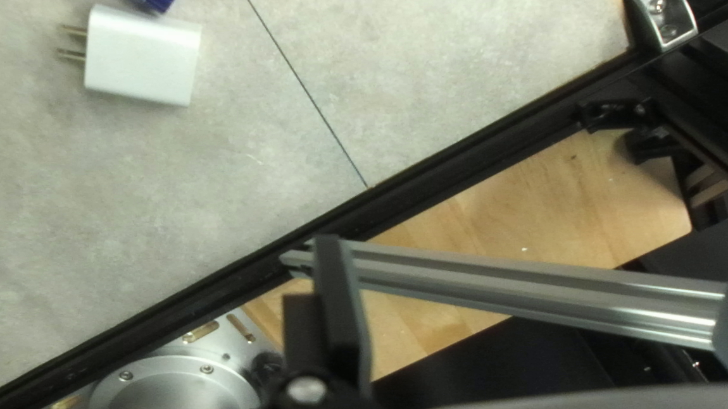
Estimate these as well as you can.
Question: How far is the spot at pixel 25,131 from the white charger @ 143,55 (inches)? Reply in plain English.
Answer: From the spot at pixel 25,131 to the white charger @ 143,55 it is 3.6 in.

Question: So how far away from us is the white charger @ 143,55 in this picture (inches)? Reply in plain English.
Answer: From where the picture was taken, the white charger @ 143,55 is about 12.6 in away.

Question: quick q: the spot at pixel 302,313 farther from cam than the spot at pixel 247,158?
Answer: No.

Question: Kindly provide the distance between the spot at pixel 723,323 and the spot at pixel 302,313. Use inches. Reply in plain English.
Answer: The straight-line distance between the spot at pixel 723,323 and the spot at pixel 302,313 is 3.9 in.

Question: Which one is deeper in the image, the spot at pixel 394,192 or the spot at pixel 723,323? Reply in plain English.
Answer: Of the spot at pixel 723,323 and the spot at pixel 394,192, the one farther from the camera is the spot at pixel 394,192.

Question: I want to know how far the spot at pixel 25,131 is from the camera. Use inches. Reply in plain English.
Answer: Measured from the camera, the spot at pixel 25,131 is 14.0 in away.

